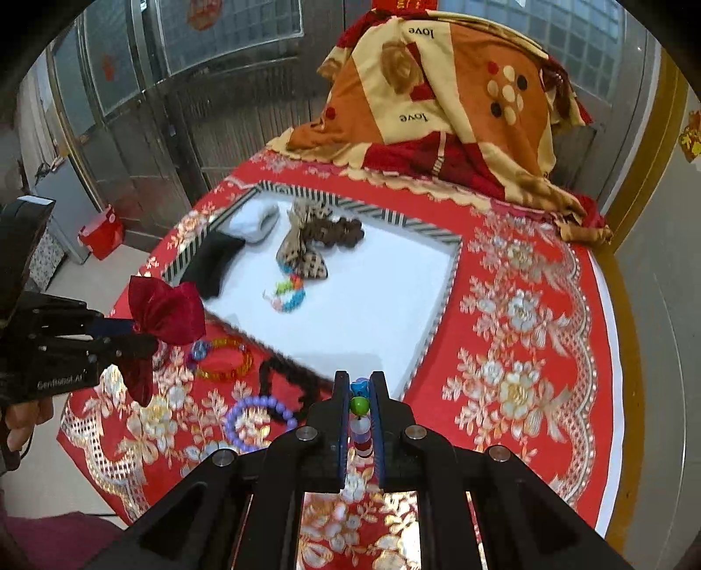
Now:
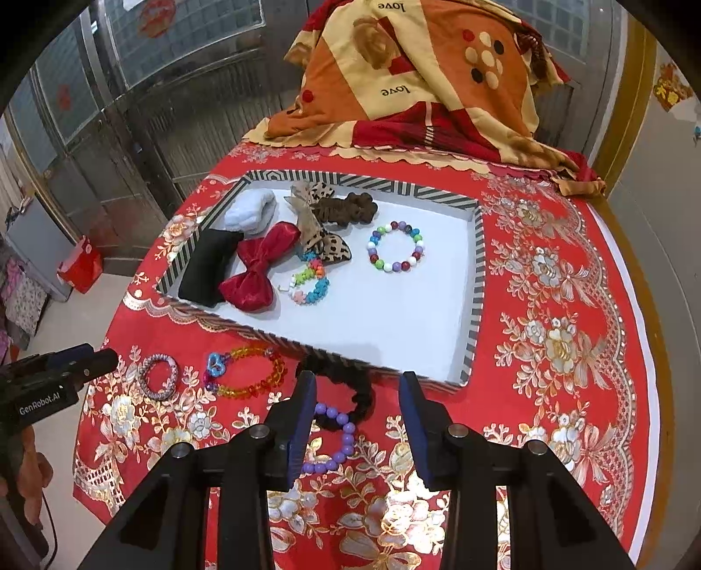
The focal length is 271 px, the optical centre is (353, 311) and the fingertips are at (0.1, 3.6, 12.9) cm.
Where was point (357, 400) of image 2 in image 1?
[303, 401]
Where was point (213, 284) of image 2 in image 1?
[209, 281]
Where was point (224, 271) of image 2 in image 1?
[221, 271]
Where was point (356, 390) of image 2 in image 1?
[304, 393]
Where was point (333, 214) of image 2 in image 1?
[320, 234]
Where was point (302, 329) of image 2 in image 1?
[273, 332]
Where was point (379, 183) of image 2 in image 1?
[372, 210]
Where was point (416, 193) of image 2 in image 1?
[404, 224]
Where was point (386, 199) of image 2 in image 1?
[376, 226]
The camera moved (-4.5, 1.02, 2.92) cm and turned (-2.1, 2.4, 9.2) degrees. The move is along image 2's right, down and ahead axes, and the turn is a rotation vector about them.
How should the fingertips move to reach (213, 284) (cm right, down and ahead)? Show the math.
Same point in image 1: (209, 281)
Lens distortion: too large to triangulate
Estimated depth ≈ 25.4 cm
Right of the camera ≈ -14.6 cm
Down from the camera ≈ -2.8 cm
From the fingertips = (right, down, depth) - fingertips = (-14.6, -2.8, 25.4) - (0.1, 3.6, 12.9) = (-14.7, -6.4, 12.5) cm
Between the fingers? no
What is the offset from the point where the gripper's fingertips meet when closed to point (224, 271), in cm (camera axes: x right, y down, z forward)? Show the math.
Same point in image 1: (221, 271)
Lens distortion: too large to triangulate
Estimated depth ≈ 27.0 cm
Right of the camera ≈ -14.1 cm
Down from the camera ≈ -4.3 cm
From the fingertips = (right, down, depth) - fingertips = (-14.1, -4.3, 27.0) - (0.1, 3.6, 12.9) = (-14.2, -7.9, 14.1) cm
Between the fingers? no
